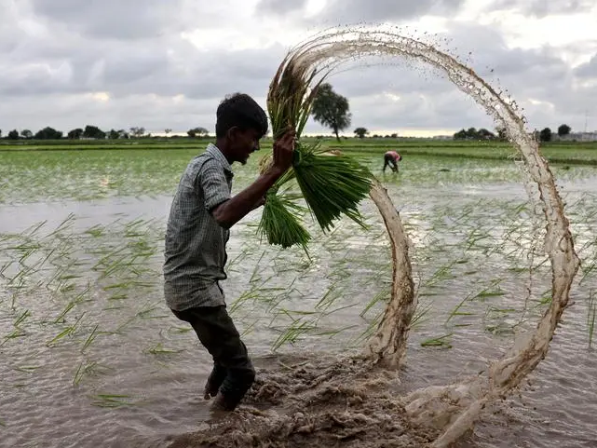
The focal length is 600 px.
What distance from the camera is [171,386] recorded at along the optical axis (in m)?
3.43

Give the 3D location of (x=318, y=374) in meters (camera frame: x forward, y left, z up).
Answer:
(3.54, -0.11, -0.89)

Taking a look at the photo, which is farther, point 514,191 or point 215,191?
point 514,191

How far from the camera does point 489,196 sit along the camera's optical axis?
12848mm

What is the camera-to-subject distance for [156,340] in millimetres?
4183

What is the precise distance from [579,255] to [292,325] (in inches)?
153

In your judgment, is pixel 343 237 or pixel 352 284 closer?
pixel 352 284

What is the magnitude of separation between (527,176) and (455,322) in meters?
1.89

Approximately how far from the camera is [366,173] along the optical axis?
9.84ft

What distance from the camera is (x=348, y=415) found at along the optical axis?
2.99 m

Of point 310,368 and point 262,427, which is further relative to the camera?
point 310,368

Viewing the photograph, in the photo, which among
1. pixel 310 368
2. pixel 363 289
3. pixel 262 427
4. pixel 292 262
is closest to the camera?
pixel 262 427

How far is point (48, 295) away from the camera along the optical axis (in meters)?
5.28

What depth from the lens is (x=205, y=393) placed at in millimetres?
3055

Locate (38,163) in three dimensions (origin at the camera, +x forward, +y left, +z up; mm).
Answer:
(24192, 10486, 2443)

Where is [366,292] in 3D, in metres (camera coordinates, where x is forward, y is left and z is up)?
(5.31, -0.60, -0.61)

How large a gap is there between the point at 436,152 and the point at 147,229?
27590 mm

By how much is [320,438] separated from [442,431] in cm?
57

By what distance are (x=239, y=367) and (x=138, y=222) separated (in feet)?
21.1

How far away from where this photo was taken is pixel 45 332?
4.34 m

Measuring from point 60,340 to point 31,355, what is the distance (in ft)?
0.95

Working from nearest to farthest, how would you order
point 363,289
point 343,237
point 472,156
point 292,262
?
point 363,289 < point 292,262 < point 343,237 < point 472,156

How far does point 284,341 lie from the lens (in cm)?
399
